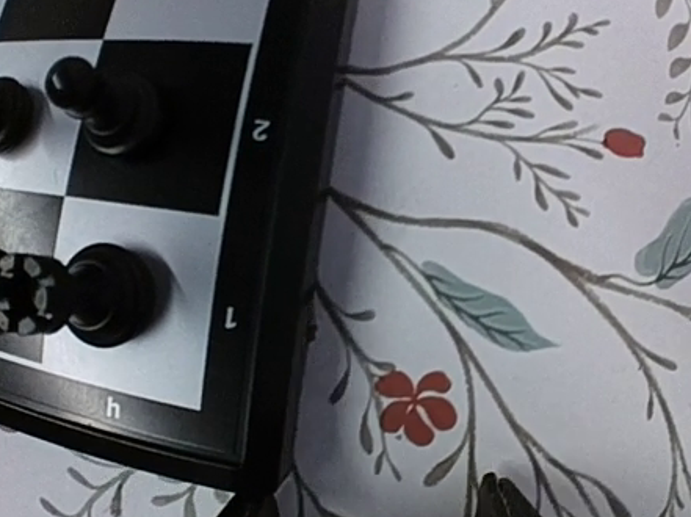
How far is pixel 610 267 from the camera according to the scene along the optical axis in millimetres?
97

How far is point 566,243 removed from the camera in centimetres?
9.8

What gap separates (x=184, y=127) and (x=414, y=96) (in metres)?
0.045

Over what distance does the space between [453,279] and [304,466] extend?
1.82 inches

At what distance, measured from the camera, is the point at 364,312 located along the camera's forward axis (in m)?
0.100

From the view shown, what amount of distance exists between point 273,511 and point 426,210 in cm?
6.5

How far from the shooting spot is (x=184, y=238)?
0.094 m

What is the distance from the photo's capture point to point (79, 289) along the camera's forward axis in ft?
0.275

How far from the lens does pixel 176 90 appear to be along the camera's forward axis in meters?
0.097

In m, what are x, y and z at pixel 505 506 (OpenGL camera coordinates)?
(0.028, -0.044, -0.084)

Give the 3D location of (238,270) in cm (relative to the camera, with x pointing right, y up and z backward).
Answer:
(-1.9, -0.2, -9.2)

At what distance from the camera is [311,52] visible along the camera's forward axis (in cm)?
9.5

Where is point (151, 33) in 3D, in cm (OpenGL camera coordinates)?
(-4.1, 4.6, -9.9)

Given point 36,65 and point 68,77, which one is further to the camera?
point 36,65

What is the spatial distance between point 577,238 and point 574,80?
0.110 ft

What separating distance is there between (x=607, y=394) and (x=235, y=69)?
9.6 centimetres

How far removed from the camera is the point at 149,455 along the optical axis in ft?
0.301

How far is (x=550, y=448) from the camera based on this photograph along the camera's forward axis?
0.096 meters

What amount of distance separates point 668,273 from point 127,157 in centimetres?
11.1
